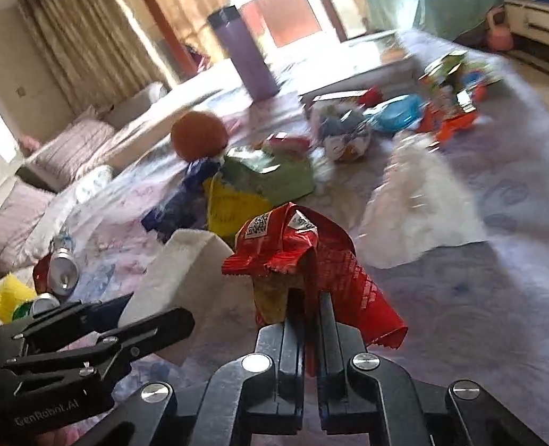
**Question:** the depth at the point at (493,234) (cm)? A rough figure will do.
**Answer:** 16cm

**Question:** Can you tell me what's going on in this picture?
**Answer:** A black robotic gripper is over a cluttered surface covered in a flower-patterned cloth, with a crumpled red wrapper, white pieces and many other colorful items scattered about.

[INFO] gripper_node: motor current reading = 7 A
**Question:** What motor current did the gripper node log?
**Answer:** The gripper node logged a motor current of 7 A.

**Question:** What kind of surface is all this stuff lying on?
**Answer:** The items are lying on a greyish cloth with a floral pattern.

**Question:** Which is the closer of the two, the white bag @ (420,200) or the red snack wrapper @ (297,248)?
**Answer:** The red snack wrapper

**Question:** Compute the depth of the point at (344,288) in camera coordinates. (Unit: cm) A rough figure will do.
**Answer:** 12cm

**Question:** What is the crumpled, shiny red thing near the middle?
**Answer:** It looks like a crumpled red wrapper or packet.

